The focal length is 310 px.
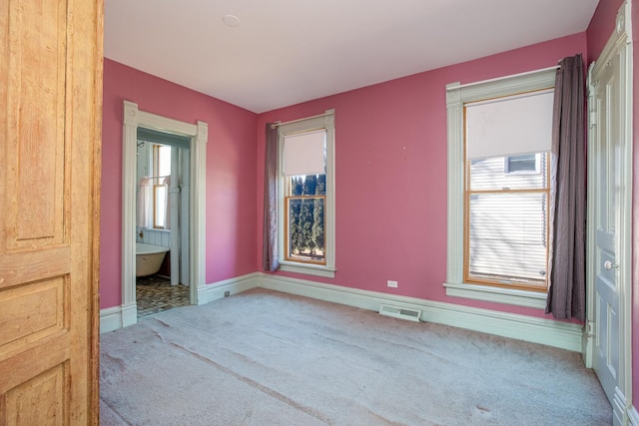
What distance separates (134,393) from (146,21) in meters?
2.86

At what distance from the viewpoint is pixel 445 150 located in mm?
3400

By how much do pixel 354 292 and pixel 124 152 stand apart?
3.14 meters

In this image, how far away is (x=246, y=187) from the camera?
4840 mm

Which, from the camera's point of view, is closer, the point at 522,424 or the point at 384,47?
the point at 522,424

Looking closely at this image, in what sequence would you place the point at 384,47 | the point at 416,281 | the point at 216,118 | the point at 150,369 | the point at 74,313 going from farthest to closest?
the point at 216,118
the point at 416,281
the point at 384,47
the point at 150,369
the point at 74,313

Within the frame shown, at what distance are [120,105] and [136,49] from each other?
643mm

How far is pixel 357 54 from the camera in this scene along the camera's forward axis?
10.3ft

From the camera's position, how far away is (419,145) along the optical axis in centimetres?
356

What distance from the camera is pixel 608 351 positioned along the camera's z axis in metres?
2.11

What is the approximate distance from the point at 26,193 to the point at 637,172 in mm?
2711

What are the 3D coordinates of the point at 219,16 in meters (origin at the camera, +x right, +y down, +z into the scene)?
(-0.81, -1.59, 2.53)

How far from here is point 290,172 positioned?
4.71 meters

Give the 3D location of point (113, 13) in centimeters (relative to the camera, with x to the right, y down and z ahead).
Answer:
(-162, -157, 245)

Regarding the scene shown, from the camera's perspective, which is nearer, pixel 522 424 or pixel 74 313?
pixel 74 313

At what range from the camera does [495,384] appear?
226 cm

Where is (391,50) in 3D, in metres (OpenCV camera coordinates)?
(0.71, -1.60, 3.08)

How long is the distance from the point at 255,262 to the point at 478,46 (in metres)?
4.03

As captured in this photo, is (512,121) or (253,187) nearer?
(512,121)

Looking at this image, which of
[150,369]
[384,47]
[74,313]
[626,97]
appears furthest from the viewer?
[384,47]

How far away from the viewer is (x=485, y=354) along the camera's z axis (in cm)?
271

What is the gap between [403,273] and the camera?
12.1 feet

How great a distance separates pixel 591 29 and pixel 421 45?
1337mm
